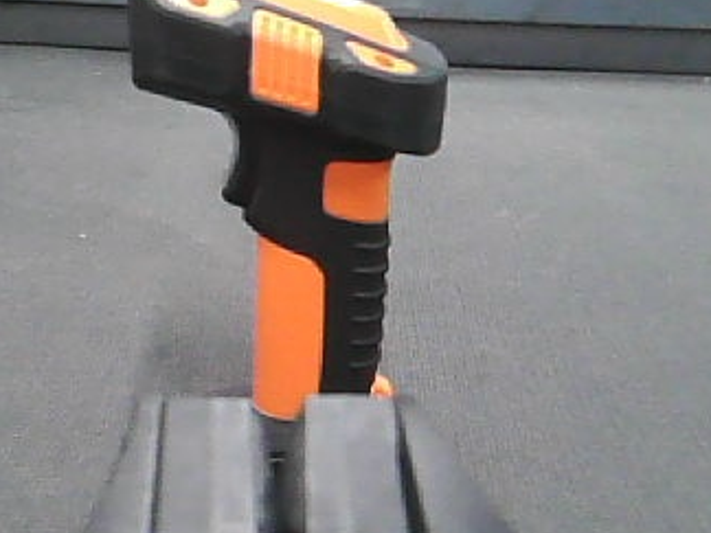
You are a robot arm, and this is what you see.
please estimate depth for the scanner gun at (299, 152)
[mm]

~332 millimetres

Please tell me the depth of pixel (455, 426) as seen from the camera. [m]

~0.438 metres

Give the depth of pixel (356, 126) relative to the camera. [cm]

~31.4 centimetres

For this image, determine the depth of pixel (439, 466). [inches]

~4.0 inches

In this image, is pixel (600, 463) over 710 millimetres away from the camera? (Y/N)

N

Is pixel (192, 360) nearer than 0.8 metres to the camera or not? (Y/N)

Y

